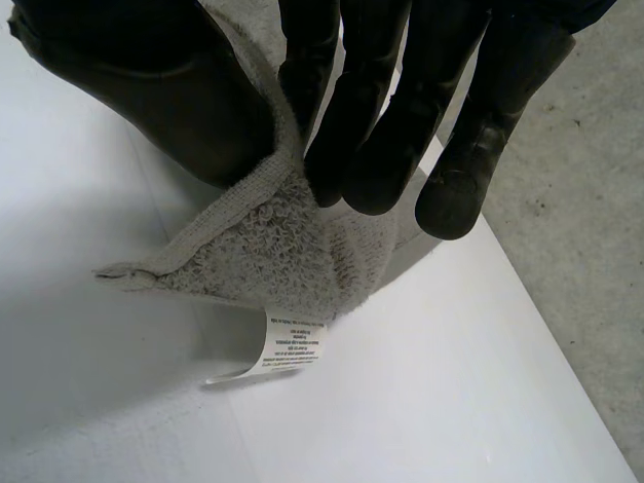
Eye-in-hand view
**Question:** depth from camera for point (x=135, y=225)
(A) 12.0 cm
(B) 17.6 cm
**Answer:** B

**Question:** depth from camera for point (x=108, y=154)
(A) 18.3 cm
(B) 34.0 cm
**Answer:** A

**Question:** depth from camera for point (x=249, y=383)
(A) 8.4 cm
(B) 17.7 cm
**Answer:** B

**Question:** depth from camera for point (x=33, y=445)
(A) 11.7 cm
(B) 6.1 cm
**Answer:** A

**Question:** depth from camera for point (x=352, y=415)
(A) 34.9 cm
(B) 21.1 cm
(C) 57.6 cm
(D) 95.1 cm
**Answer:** B

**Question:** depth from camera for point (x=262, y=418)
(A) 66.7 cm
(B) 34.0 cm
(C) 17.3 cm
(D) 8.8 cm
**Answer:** C

